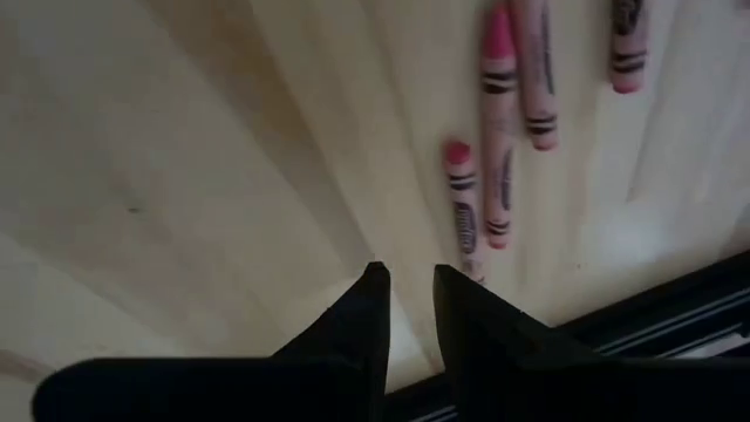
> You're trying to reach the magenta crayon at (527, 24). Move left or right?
Right
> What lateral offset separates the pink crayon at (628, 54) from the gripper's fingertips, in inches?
Right by 2.6 inches
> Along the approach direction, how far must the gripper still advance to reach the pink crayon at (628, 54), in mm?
31 millimetres
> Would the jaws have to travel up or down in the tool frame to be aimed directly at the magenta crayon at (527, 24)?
Up
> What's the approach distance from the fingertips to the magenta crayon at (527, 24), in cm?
2.2 centimetres
